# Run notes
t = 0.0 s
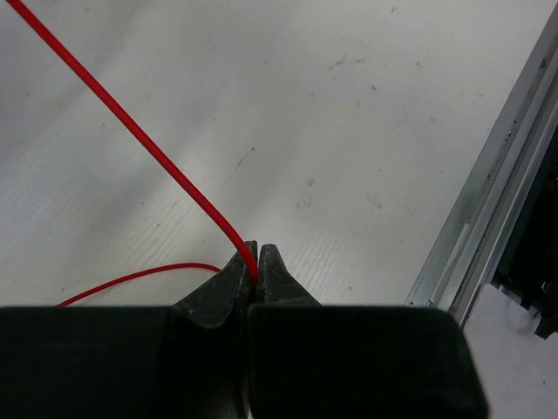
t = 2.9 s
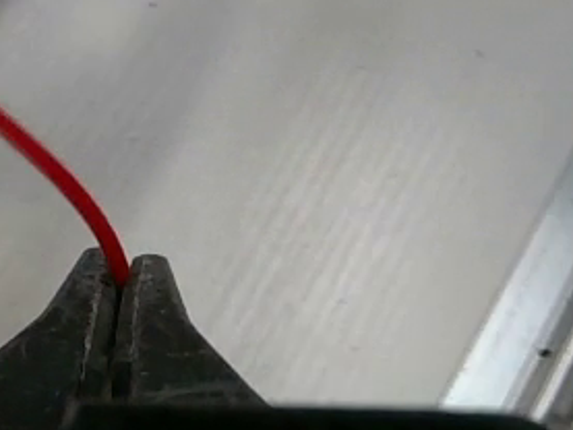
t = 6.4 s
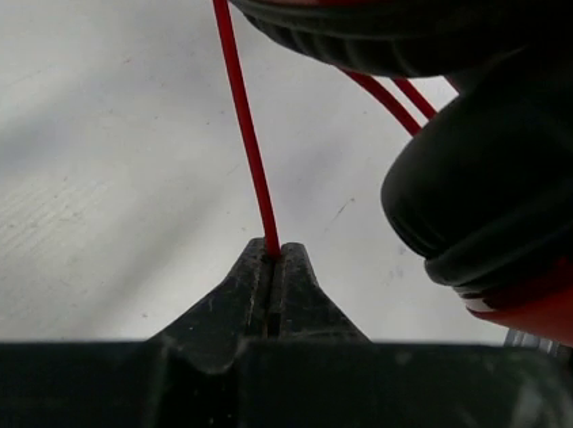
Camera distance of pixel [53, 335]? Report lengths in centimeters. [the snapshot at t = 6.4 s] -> The distance from the camera to pixel [53, 335] is 21.7 cm.
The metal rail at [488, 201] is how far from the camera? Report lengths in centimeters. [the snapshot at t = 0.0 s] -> The distance between the camera and the metal rail at [488, 201] comes out to 28.2 cm.
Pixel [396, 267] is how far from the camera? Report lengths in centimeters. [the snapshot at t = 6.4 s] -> The picture puts pixel [396, 267] at a depth of 34.2 cm.
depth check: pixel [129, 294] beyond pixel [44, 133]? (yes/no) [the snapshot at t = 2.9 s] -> no
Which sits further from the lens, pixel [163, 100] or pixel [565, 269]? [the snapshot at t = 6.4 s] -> Comparing pixel [163, 100] and pixel [565, 269], the more distant object is pixel [163, 100].
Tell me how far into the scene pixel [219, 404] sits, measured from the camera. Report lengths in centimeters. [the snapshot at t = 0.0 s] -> The z-distance from the camera to pixel [219, 404] is 6.6 cm.
